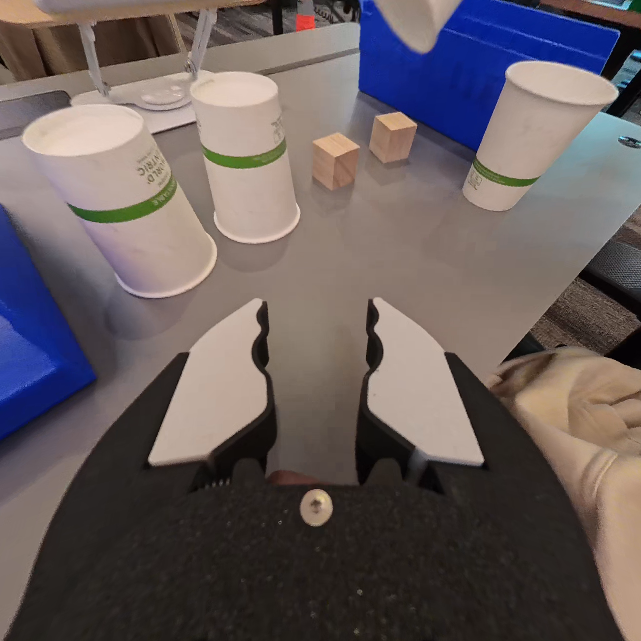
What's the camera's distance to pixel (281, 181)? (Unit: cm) roughly 23.8 centimetres
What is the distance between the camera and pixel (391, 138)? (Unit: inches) roughly 12.9 inches
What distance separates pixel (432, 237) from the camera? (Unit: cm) roughly 28.3 centimetres
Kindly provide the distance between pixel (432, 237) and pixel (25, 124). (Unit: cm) roughly 55.0 centimetres
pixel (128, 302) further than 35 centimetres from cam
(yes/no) no
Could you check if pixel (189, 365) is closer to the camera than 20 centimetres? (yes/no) yes
